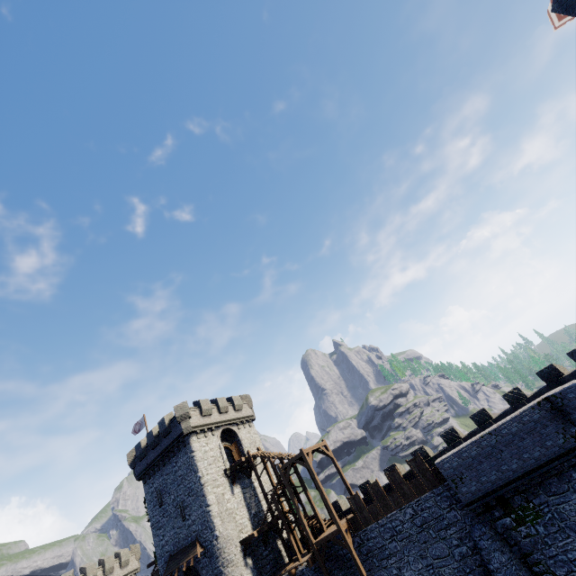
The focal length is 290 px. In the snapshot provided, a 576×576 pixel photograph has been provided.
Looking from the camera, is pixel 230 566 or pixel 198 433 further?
pixel 198 433

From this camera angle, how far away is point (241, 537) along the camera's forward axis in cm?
2628

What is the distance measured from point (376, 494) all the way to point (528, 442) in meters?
11.1

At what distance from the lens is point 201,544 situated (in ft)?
85.3

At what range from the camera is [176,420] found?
31.0 metres

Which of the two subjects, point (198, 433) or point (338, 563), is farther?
point (198, 433)

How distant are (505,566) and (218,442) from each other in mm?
25376

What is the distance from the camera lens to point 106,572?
127ft

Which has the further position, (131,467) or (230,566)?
(131,467)

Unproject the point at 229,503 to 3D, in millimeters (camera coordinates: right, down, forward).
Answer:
(-5625, 20886, 27906)

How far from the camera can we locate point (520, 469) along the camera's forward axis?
17.3 metres

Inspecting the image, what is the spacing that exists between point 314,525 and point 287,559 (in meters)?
4.17

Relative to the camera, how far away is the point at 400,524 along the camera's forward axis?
2069cm

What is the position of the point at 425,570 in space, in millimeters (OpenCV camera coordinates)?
(9196, 18905, 19297)

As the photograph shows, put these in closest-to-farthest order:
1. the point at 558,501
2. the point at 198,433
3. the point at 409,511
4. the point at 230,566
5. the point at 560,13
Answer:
the point at 560,13, the point at 558,501, the point at 409,511, the point at 230,566, the point at 198,433

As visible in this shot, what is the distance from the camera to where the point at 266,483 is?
32.4 meters

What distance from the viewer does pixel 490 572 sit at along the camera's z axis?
17.4 metres

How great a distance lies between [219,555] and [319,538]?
9133mm

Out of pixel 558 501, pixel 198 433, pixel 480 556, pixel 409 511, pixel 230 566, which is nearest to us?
pixel 558 501

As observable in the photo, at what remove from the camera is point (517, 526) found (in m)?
17.2

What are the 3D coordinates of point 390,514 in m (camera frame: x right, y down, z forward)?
(7.51, 16.64, 21.17)

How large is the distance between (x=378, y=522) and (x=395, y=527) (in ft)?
4.07

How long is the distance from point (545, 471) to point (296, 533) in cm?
2311
